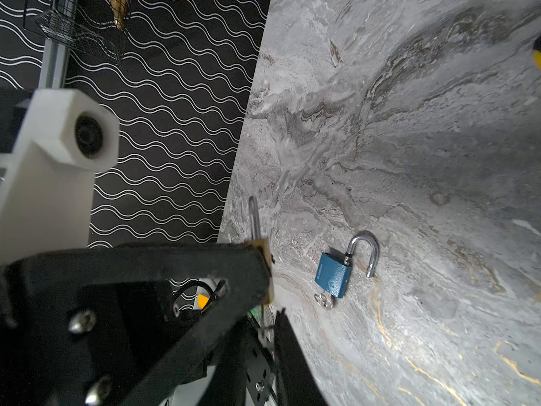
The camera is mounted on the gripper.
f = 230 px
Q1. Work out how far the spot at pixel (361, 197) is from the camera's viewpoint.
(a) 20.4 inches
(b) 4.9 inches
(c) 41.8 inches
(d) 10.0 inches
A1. (d) 10.0 inches

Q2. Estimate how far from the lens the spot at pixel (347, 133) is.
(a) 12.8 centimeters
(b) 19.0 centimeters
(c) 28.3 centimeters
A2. (c) 28.3 centimeters

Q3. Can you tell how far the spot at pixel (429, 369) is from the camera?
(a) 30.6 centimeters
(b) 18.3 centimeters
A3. (b) 18.3 centimeters

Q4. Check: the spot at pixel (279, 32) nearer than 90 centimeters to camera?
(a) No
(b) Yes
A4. (b) Yes

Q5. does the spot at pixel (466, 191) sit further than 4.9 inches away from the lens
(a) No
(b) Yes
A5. (b) Yes

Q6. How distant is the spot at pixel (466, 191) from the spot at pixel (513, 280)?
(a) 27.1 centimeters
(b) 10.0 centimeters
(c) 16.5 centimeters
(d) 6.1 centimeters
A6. (d) 6.1 centimeters

